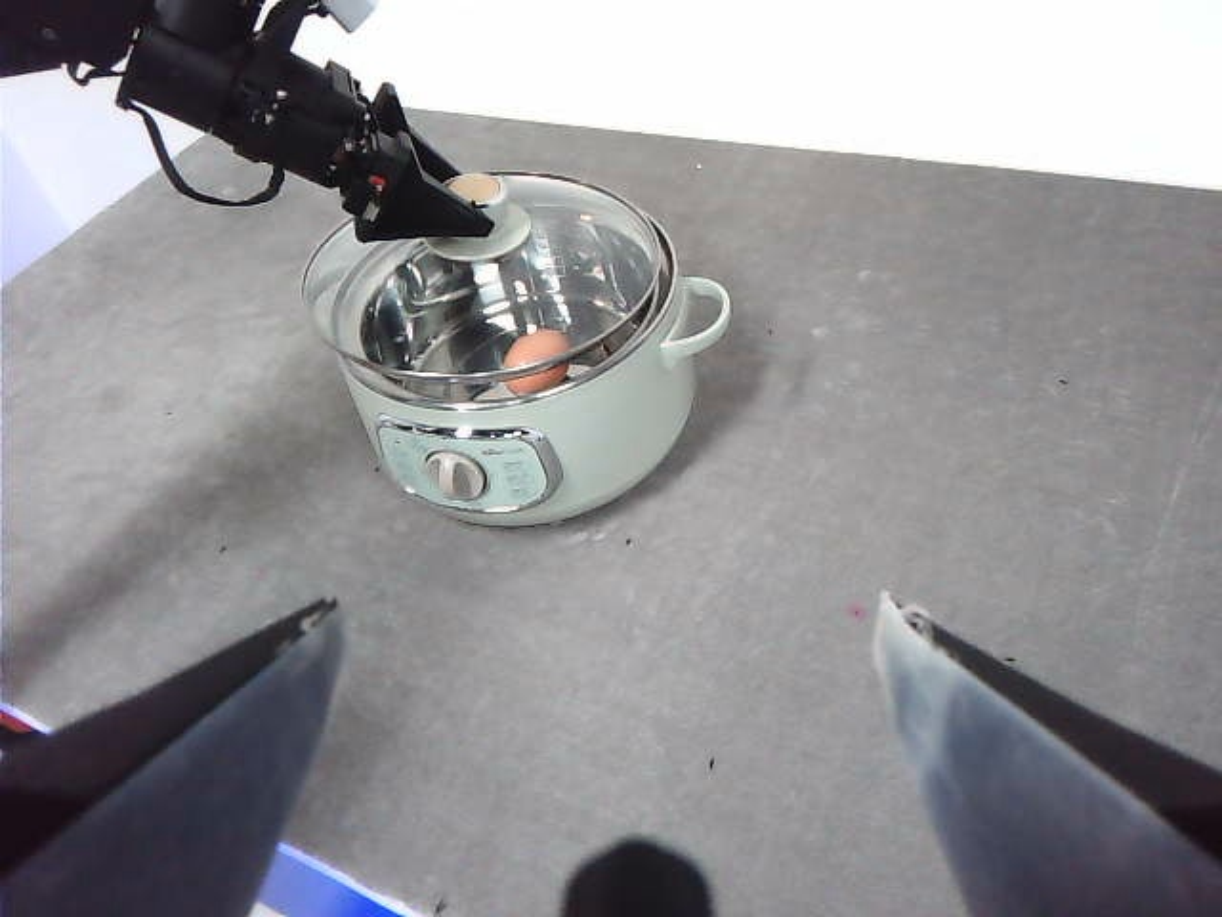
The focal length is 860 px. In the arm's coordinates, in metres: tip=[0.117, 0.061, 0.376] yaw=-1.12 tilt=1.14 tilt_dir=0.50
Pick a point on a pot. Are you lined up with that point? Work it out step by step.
Pot: pixel (611, 440)
Spot straight below the gripper: below the image
Error right in the image ~ -0.035 m
Error up in the image ~ 0.311 m
Image right, in the arm's axes = (cos(yaw), sin(yaw)) = (cos(-1.12), sin(-1.12)) = (0.436, -0.900)
Image up, in the arm's axes = (-sin(yaw), cos(yaw)) = (0.900, 0.436)
Move = error right * image right + error up * image up = -0.035 * (0.436, -0.900) + 0.311 * (0.900, 0.436) = (0.265, 0.167) m
Target = tip + move = (0.117, 0.061) + (0.265, 0.167) = (0.382, 0.228) m
Length of the move = sqrt(0.265**2 + 0.167**2) = 0.313 m
Lined up (within 0.02 m)? 0.313 >= 0.02, so no
